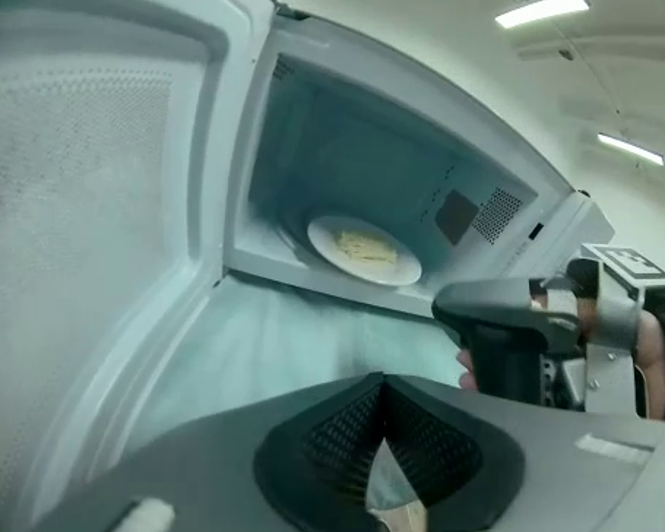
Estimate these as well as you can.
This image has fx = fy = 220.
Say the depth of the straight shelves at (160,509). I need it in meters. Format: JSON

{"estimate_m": null}

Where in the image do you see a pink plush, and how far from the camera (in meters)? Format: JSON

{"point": null, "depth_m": null}

